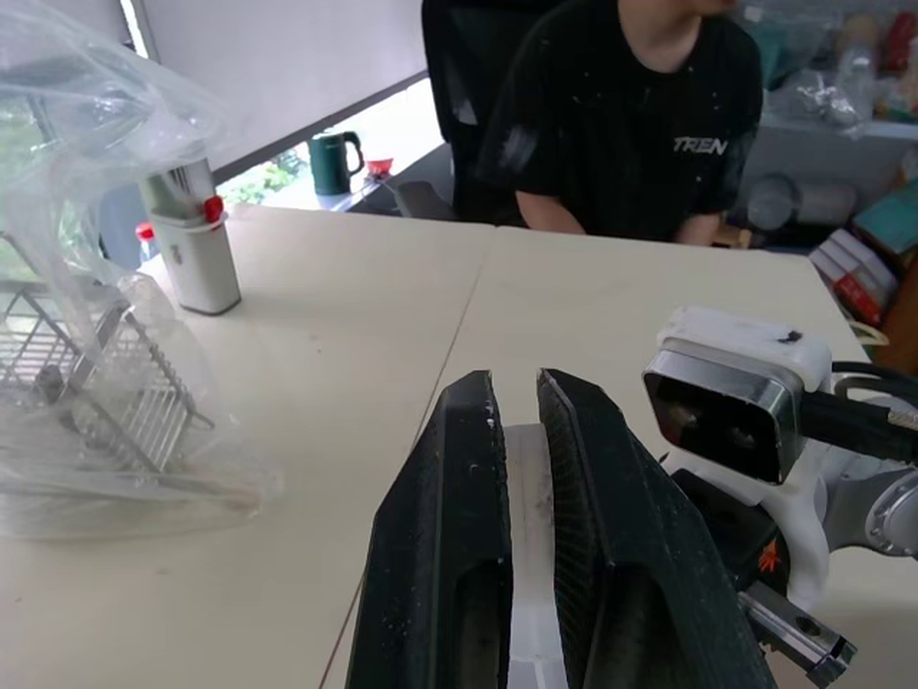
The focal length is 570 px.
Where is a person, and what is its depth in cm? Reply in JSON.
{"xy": [631, 116], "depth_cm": 86.2}
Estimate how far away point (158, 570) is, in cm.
34.2
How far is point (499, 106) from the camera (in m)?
0.90
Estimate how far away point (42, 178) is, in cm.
27.0
